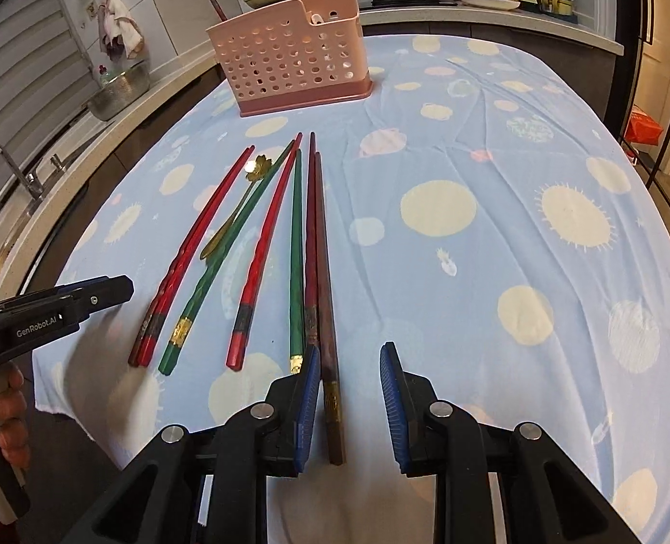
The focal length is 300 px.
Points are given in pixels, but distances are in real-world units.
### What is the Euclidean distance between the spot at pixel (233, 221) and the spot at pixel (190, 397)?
13.7 centimetres

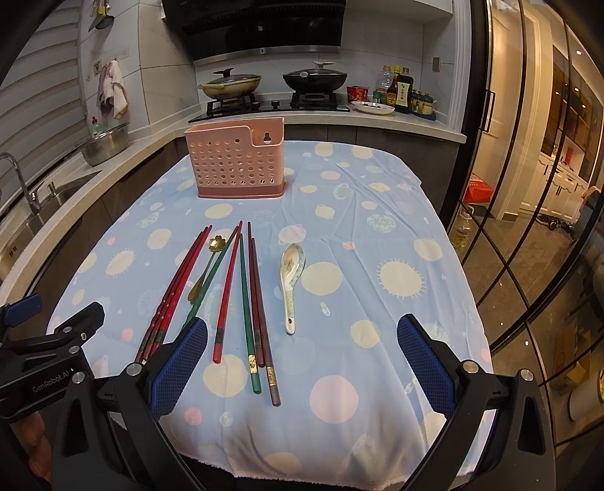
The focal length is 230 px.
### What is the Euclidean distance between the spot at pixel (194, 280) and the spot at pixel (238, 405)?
17.7 centimetres

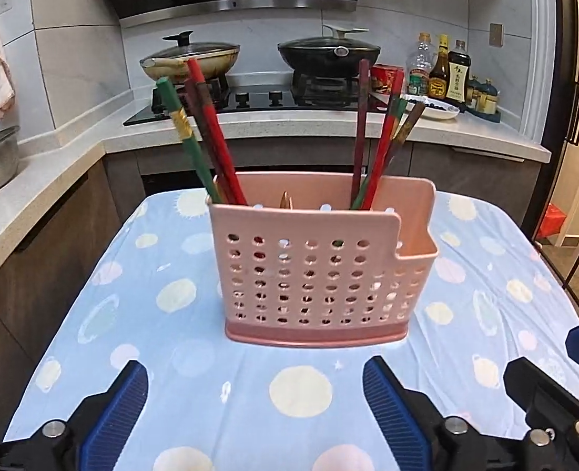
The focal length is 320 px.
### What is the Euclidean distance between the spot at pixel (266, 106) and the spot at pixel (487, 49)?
97.8 centimetres

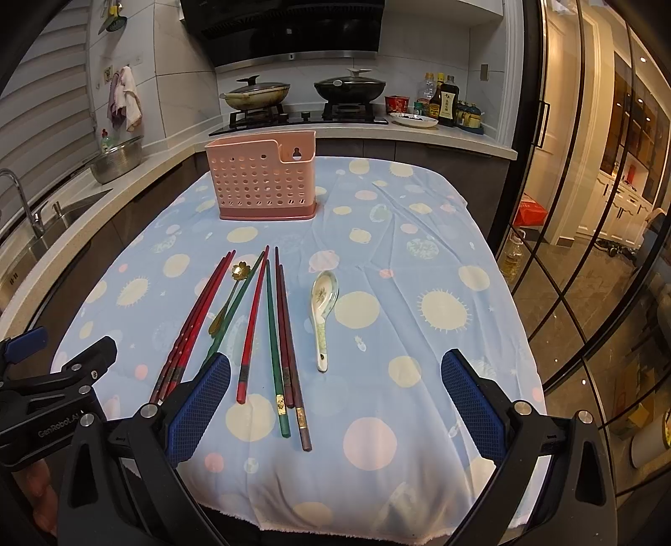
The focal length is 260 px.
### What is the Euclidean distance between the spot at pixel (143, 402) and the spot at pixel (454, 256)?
45.0 centimetres

